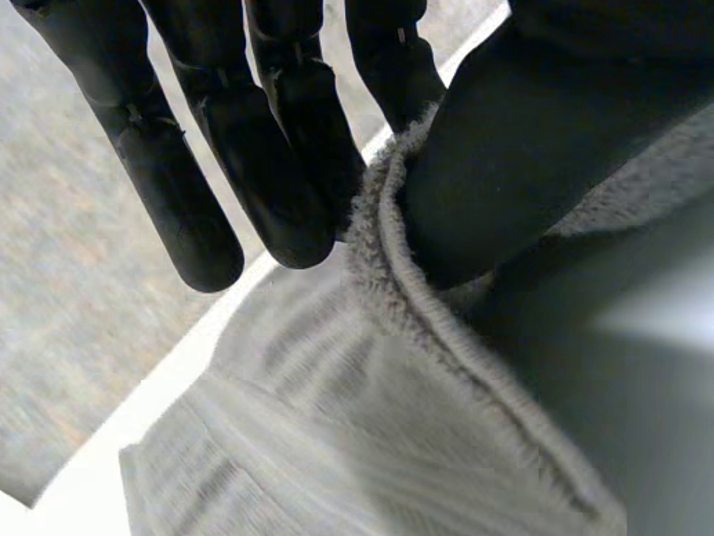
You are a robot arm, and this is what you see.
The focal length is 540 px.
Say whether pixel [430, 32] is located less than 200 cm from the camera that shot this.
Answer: yep
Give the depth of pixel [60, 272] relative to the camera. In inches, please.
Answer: 23.8 in
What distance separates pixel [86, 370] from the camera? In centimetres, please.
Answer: 62.6 cm
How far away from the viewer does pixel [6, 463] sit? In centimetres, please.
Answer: 61.0 cm
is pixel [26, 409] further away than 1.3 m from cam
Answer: nope
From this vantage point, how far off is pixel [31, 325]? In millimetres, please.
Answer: 602 mm
